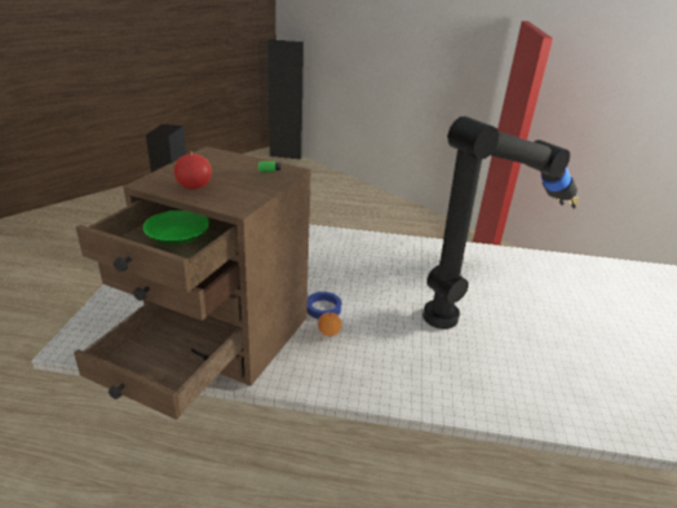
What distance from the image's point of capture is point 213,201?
3.370 feet

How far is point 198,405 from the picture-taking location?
207.7 centimetres

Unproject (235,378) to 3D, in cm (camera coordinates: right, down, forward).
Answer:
(-23.9, 28.8, 118.5)

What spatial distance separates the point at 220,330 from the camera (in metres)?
1.201

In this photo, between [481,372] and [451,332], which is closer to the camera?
[481,372]

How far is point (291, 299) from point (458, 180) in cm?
49.5

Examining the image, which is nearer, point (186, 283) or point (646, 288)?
point (186, 283)

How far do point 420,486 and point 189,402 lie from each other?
1145 millimetres

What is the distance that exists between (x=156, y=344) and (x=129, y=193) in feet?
1.128

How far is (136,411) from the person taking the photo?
6.654 ft

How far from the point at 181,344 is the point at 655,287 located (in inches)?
57.23

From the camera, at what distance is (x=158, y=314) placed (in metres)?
1.230

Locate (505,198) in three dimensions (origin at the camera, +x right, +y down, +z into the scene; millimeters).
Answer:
(825, -275, 2565)

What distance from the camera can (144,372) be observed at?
107.0 centimetres

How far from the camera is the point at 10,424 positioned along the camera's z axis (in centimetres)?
193.5

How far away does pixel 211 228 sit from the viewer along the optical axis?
1.098 metres

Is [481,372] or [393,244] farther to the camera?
[393,244]
